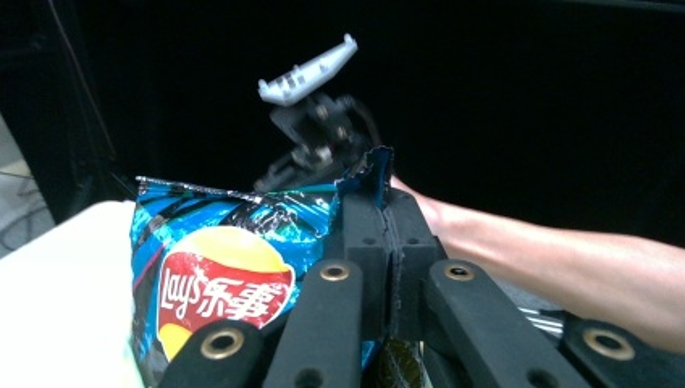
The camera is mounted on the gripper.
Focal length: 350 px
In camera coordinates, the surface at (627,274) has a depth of 11.7 inches.
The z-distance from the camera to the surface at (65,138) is 45.4 inches.
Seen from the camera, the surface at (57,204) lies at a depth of 47.9 inches.
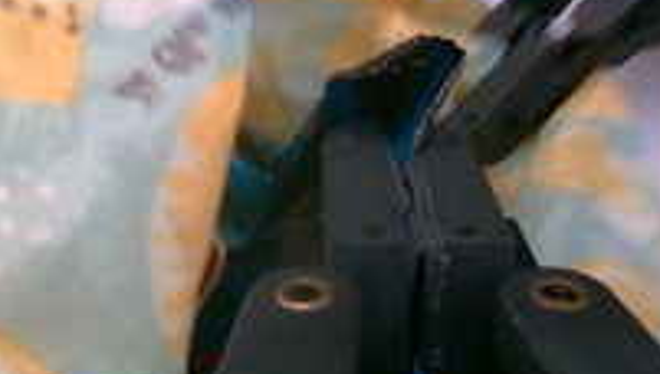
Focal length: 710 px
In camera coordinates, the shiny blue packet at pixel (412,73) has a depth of 4.6 inches.
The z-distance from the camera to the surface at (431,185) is 3.7 inches.
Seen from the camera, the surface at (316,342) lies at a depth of 2.6 inches.
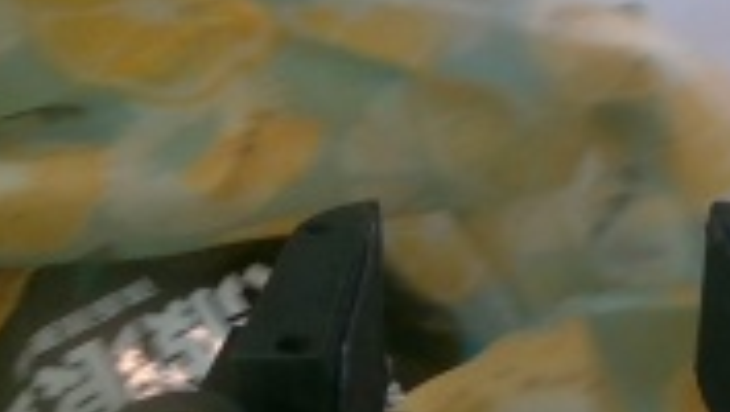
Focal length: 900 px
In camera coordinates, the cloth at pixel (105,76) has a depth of 8.2 inches.
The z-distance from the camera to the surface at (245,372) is 2.9 inches.
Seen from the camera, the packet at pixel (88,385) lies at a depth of 7.7 inches.
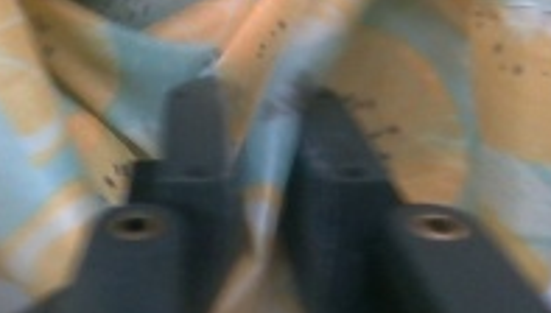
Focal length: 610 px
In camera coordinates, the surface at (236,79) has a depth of 3.8 inches.
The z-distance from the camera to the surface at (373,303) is 3.1 inches.
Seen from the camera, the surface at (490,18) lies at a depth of 3.5 inches.
